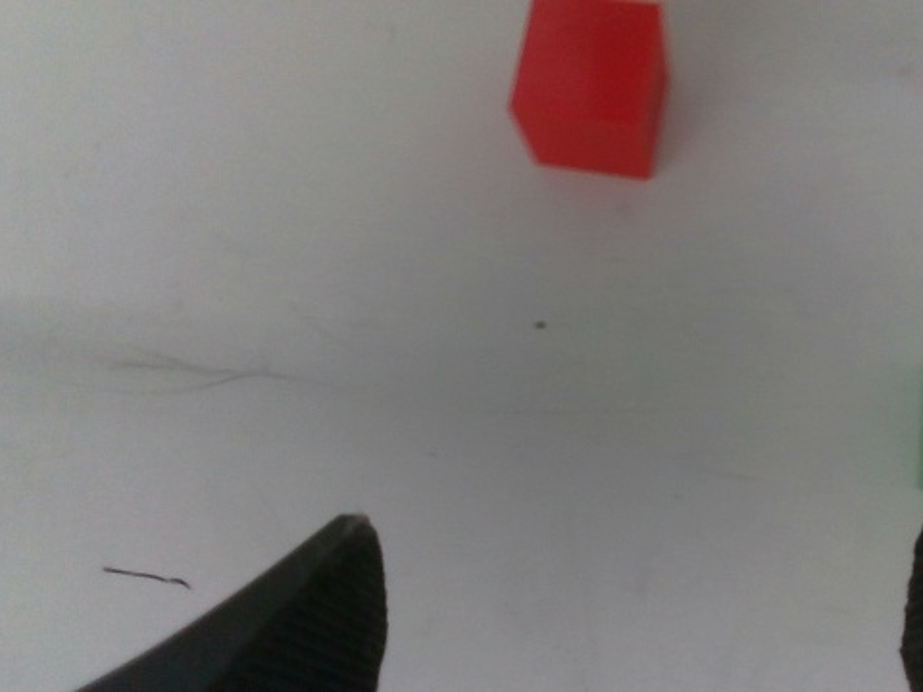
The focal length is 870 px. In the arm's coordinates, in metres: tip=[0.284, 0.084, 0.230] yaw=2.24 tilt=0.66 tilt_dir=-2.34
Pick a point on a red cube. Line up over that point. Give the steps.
Red cube: pixel (591, 70)
Spot straight below the gripper: (676, 612)
Offset right in the image ≈ -0.023 m
Offset up in the image ≈ 0.187 m
Image right, in the arm's axes = (cos(yaw), sin(yaw)) = (cos(2.24), sin(2.24)) = (-0.620, 0.784)
Image up, in the arm's axes = (-sin(yaw), cos(yaw)) = (-0.784, -0.620)
Move = offset right * image right + offset up * image up = -0.023 * (-0.620, 0.784) + 0.187 * (-0.784, -0.620) = (-0.132, -0.134) m
New position = tip + move = (0.284, 0.084) + (-0.132, -0.134) = (0.152, -0.050) m
Distance to move = sqrt((-0.132)^2 + (-0.134)^2) = 0.188 m
Lined up to begin with (within 0.02 m)? 0.188 >= 0.02, so no
